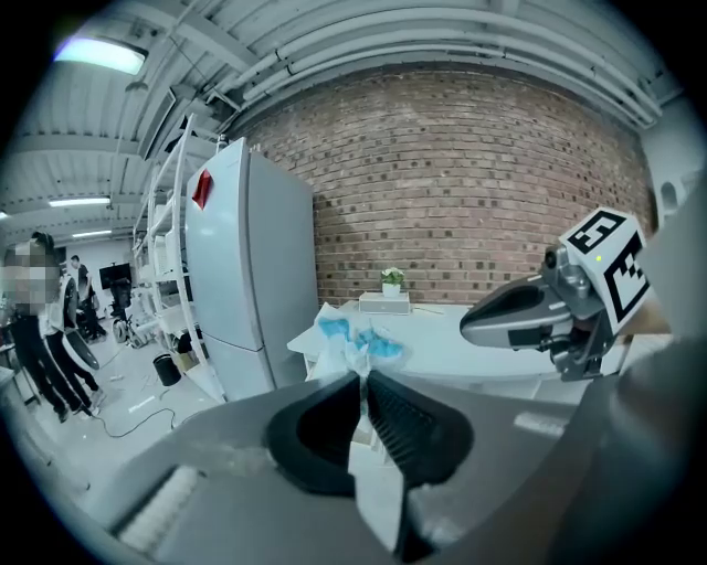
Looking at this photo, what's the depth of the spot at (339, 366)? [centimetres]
10.9
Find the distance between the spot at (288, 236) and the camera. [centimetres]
76.2
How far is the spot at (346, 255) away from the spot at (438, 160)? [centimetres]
76.8
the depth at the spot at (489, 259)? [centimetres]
76.4
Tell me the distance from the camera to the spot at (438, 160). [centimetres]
73.4
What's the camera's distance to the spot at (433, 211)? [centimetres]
80.8
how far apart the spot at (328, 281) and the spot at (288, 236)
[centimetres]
41.3
